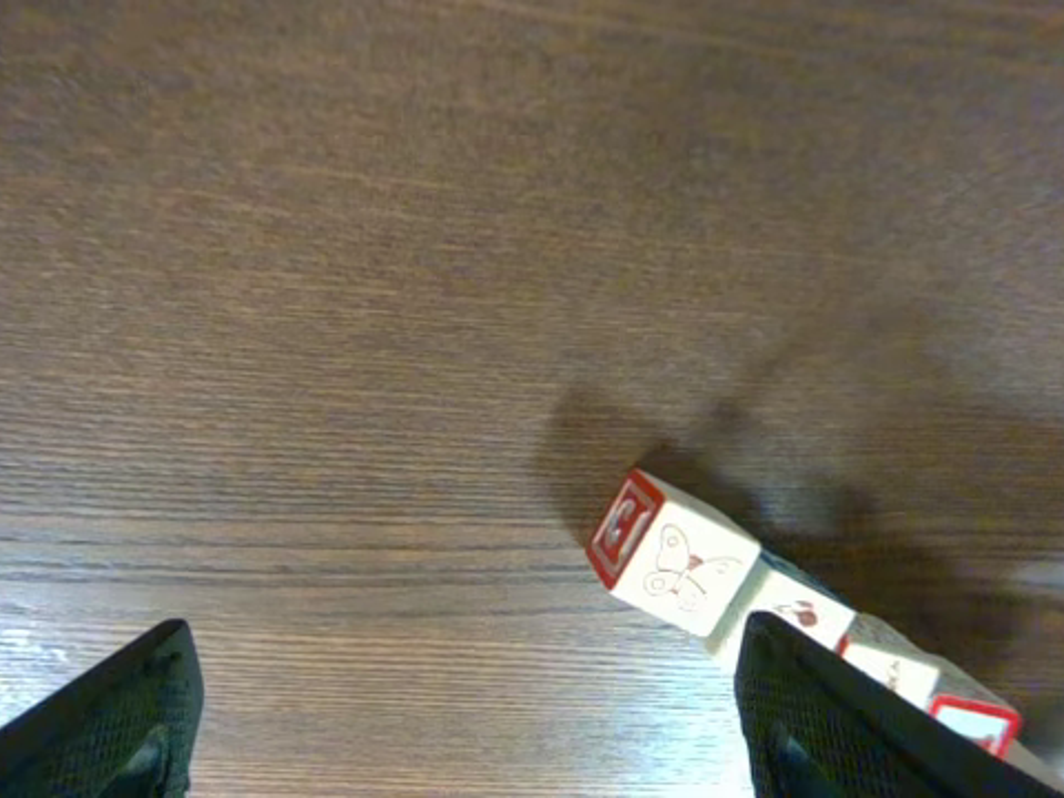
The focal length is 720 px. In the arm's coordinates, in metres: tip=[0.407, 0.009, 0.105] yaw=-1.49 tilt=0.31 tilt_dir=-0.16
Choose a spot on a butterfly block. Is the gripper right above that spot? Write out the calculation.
Butterfly block: pixel (672, 555)
Going straight down, the gripper lands at: (441, 455)
Gap right in the image ≈ 0.060 m
Gap up in the image ≈ -0.020 m
Image right, in the arm's axes = (cos(yaw), sin(yaw)) = (cos(-1.49), sin(-1.49)) = (0.081, -0.997)
Image up, in the arm's axes = (-sin(yaw), cos(yaw)) = (0.997, 0.081)
Move = gap right × image right + gap up × image up = 0.060 × (0.081, -0.997) + (-0.020) × (0.997, 0.081) = (-0.015, -0.061) m
Target = tip + move = (0.407, 0.009) + (-0.015, -0.061) = (0.392, -0.052) m
Distance to move = √((-0.015)² + (-0.061)²) = 0.063 m
Lined up (within 0.02 m)? 0.063 ≥ 0.02, so no
